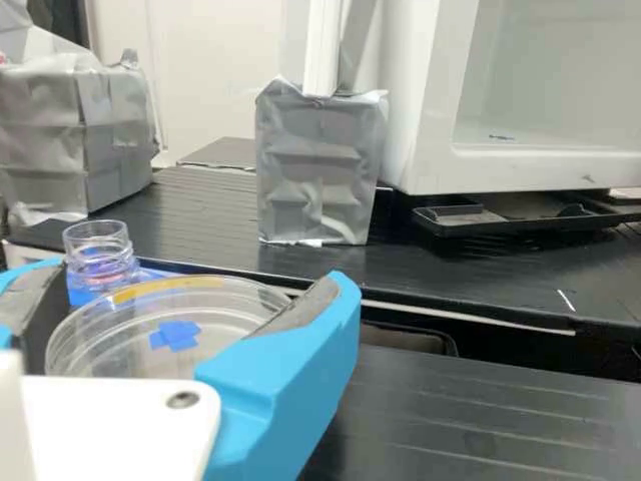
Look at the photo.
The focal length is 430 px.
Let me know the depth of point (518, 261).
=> around 13.3 in
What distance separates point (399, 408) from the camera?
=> around 7.3 in
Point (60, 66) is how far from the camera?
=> around 13.0 in
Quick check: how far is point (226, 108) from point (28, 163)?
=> around 35.6 in
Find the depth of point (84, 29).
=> around 42.3 in
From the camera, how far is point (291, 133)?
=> around 12.4 in
